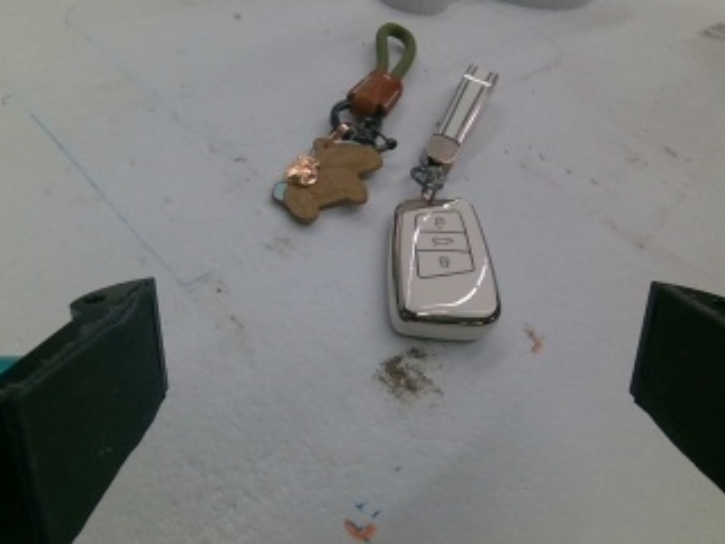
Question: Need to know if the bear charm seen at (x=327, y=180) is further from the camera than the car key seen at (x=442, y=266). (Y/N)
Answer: Y

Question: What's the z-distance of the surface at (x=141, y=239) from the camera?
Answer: Roughly 19.1 cm

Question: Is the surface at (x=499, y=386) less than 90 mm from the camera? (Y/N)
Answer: N

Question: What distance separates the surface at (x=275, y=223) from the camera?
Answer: Roughly 20.8 cm

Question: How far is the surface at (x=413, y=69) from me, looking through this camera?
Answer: Roughly 30.8 cm

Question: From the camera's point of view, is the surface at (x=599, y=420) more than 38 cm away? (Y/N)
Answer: N

